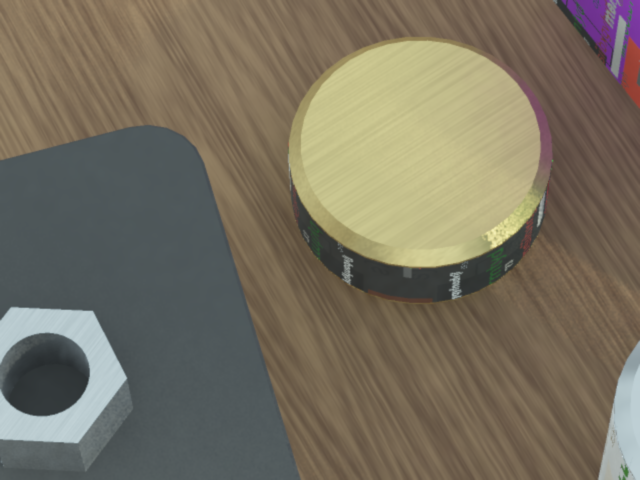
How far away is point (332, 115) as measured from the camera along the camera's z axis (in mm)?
828

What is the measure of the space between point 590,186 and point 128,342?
0.208 m

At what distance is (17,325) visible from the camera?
2.264 feet

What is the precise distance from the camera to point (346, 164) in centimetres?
81.9

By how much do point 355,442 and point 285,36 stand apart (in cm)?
15.3

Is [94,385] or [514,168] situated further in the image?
[514,168]

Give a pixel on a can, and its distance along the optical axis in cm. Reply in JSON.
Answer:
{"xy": [419, 169], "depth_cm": 81.8}

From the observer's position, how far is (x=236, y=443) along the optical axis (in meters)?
0.695

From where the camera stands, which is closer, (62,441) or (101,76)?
(62,441)

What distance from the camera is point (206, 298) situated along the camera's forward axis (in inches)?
28.17

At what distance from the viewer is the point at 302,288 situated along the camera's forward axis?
0.838m

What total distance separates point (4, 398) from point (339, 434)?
0.533ft

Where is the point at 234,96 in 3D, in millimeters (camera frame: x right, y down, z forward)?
(-29, -49, 872)

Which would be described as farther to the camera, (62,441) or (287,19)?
(287,19)

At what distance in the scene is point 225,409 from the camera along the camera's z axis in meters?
0.700

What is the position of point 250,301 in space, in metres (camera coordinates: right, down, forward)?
(-0.023, 0.020, 0.837)

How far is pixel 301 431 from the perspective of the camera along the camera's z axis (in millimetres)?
815

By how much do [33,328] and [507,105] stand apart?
20.6cm
